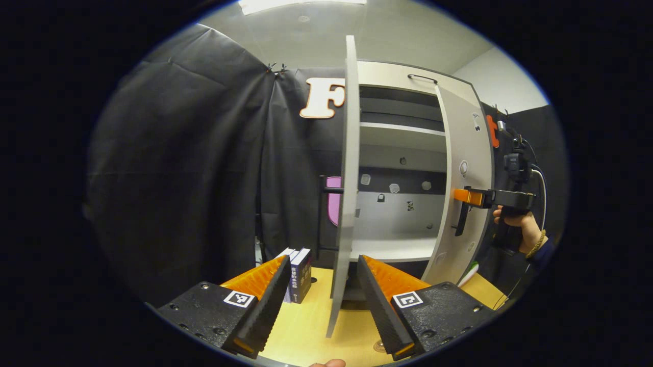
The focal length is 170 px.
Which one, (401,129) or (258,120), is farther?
(258,120)

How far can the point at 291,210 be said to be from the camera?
81.0 centimetres

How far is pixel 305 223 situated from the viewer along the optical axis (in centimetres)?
81.6

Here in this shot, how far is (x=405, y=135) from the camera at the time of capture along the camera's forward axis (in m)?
0.486

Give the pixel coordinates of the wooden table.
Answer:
(306, 331)

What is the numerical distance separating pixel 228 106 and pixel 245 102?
4.17 inches

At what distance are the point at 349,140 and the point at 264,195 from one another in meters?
0.671

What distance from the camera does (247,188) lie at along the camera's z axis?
0.664 meters

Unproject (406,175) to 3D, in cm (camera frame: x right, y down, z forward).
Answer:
(35.5, -5.4, 66.2)

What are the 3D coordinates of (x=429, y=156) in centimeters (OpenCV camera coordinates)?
(47.9, -15.9, 64.0)

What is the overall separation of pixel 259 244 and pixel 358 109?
87.3 centimetres

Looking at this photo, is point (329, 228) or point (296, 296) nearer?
point (296, 296)

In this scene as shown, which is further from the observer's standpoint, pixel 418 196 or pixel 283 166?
pixel 283 166

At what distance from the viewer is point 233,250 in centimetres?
62.6

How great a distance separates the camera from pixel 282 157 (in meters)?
0.764

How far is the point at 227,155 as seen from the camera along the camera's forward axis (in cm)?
54.1

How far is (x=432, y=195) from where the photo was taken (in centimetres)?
63.7

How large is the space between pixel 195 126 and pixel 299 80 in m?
0.657
